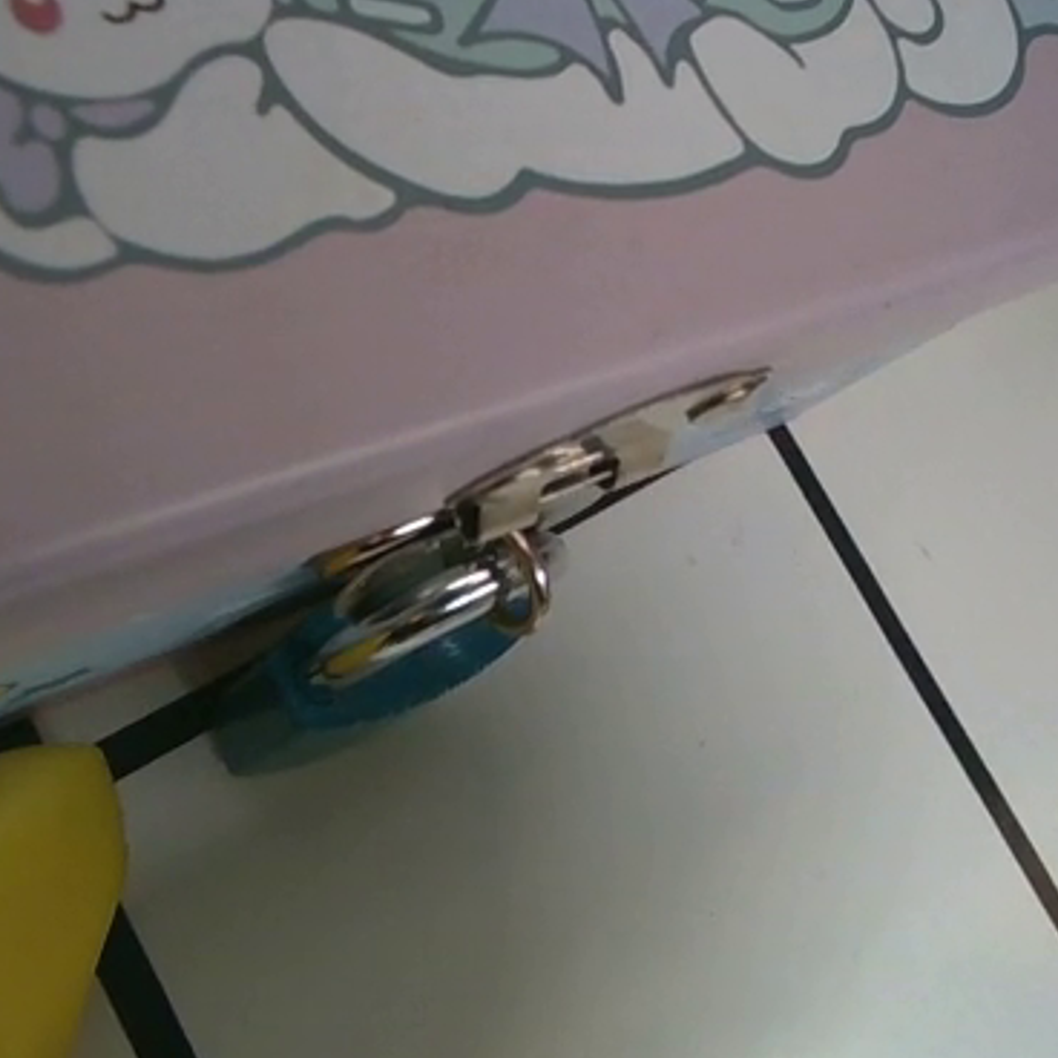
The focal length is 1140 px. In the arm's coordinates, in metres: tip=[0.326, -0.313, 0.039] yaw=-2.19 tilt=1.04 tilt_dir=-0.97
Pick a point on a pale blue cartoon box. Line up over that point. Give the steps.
Pale blue cartoon box: pixel (553, 38)
Going straight down, the gripper lands at: (468, 837)
Gap right in the image ≈ -0.030 m (as if seen from straight overhead; perspective puts the point's pixel right of the landing spot)
Gap up in the image ≈ 0.032 m
Image right, in the arm's axes = (cos(yaw), sin(yaw)) = (cos(-2.19), sin(-2.19)) = (-0.580, -0.814)
Image up, in the arm's axes = (-sin(yaw), cos(yaw)) = (0.814, -0.580)
Move = gap right × image right + gap up × image up = -0.030 × (-0.580, -0.814) + 0.032 × (0.814, -0.580) = (0.043, 0.006) m
Goal = tip + move = (0.326, -0.313) + (0.043, 0.006) = (0.369, -0.307) m
Distance to move = √(0.043² + 0.006²) = 0.043 m
Already lined up (within 0.02 m)? 0.043 ≥ 0.02, so no
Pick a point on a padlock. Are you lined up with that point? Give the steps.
Padlock: pixel (378, 668)
Going straight down, the gripper lands at: (468, 837)
Gap right in the image ≈ -0.018 m
Gap up in the image ≈ 0.010 m
Image right, in the arm's axes = (cos(yaw), sin(yaw)) = (cos(-2.19), sin(-2.19)) = (-0.580, -0.814)
Image up, in the arm's axes = (-sin(yaw), cos(yaw)) = (0.814, -0.580)
Move = gap right × image right + gap up × image up = -0.018 × (-0.580, -0.814) + 0.010 × (0.814, -0.580) = (0.019, 0.009) m
Goal = tip + move = (0.326, -0.313) + (0.019, 0.009) = (0.345, -0.304) m
Distance to move = √(0.019² + 0.009²) = 0.021 m
Lined up (within 0.02 m)? 0.021 ≥ 0.02, so no
